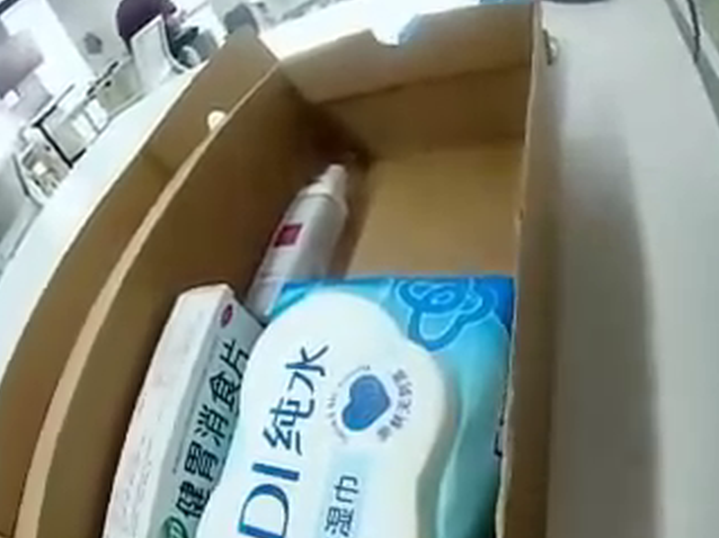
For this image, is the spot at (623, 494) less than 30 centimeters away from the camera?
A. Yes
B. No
A.
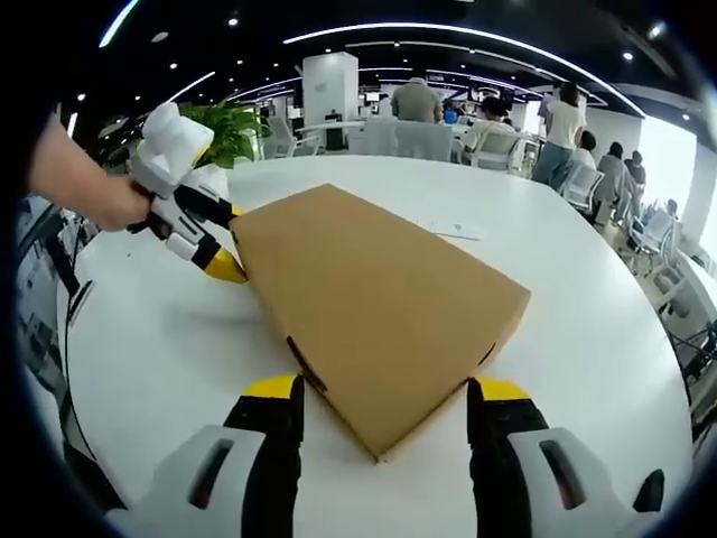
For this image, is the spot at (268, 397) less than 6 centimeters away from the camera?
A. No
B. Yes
A.
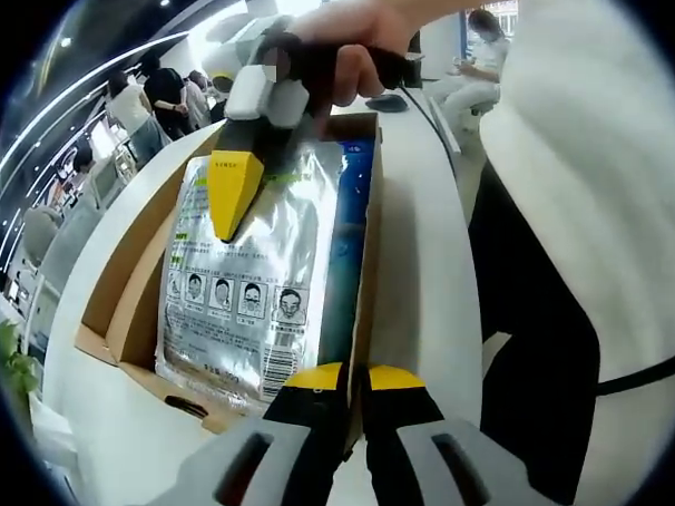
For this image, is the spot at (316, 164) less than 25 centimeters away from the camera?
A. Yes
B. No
A.
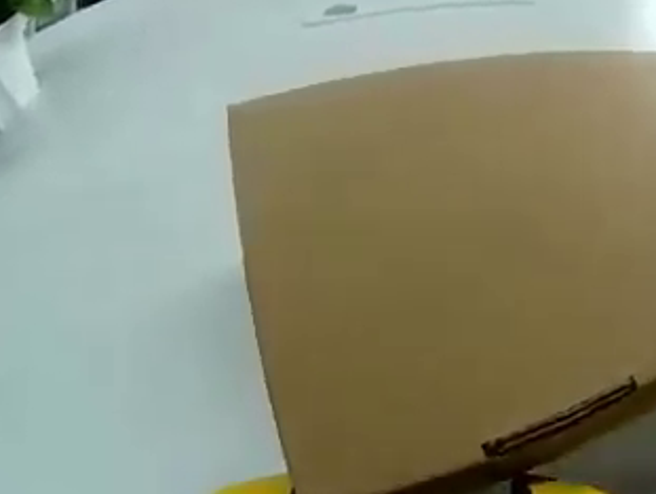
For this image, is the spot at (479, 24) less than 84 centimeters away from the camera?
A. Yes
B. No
A.
